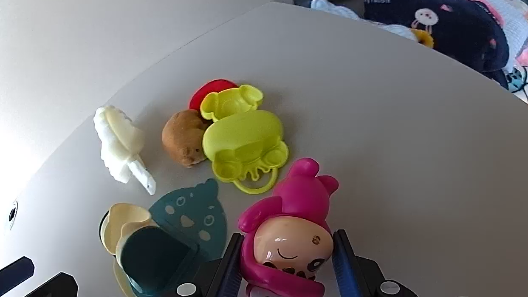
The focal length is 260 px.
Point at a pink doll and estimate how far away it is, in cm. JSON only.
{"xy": [289, 228], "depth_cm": 9.8}
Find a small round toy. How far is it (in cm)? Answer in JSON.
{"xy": [181, 139], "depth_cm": 17.7}
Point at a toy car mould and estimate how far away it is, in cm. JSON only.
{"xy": [241, 143], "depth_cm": 16.2}
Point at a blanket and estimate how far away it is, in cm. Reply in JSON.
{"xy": [438, 12], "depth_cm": 31.8}
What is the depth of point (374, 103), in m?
0.194
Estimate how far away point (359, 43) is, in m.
0.247
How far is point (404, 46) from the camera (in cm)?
23.2
